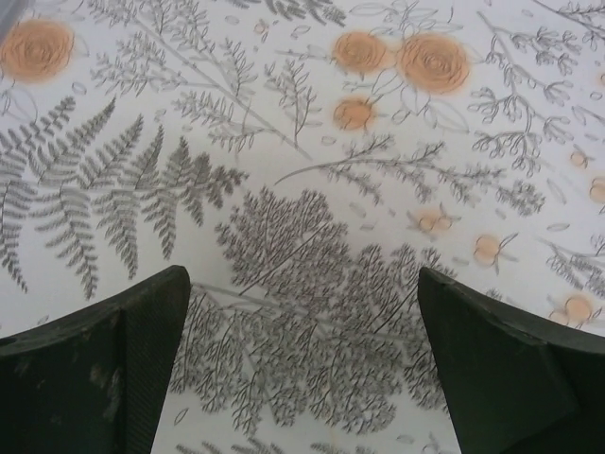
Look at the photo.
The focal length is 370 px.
<question>Given the point at 435,414 and the point at 537,393, return the one closer to the camera.
A: the point at 537,393 B: the point at 435,414</question>
<answer>A</answer>
<question>For the point at 506,133 and the point at 282,356, which is farther from the camera?
A: the point at 506,133 B: the point at 282,356</question>
<answer>A</answer>
<question>From where the camera stands, is the point at 281,280 or the point at 27,57 closer?
A: the point at 27,57 B: the point at 281,280</question>
<answer>B</answer>
<question>What's the distance between the point at 537,393 and the point at 506,133?
A: 24.5 inches B: 6.2 inches C: 12.3 inches</question>
<answer>B</answer>
